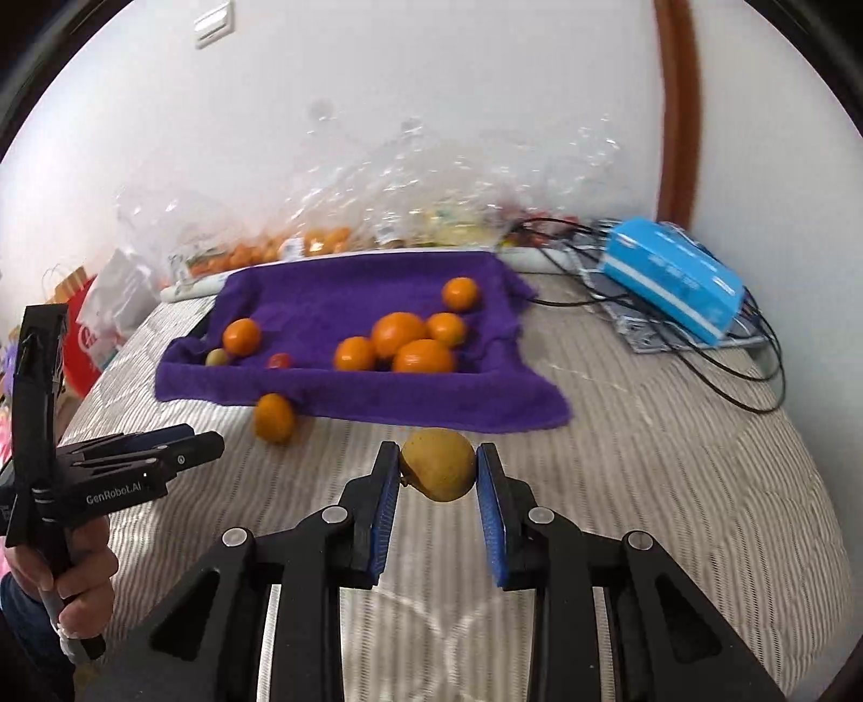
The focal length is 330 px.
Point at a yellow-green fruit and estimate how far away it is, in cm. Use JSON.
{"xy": [438, 461], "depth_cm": 10.9}
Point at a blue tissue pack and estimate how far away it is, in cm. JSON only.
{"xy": [651, 259], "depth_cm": 26.4}
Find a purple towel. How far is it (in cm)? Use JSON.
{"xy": [307, 305], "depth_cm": 36.4}
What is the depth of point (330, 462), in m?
0.213
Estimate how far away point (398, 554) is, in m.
0.163
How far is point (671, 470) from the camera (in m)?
0.180
